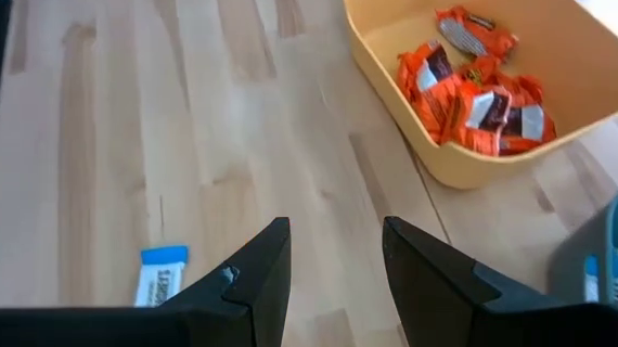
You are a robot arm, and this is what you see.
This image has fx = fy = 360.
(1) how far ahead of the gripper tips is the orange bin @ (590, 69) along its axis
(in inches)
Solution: 6.6 inches
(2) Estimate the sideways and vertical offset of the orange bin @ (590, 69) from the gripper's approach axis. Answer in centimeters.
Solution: right: 18.9 centimeters; up: 3.9 centimeters
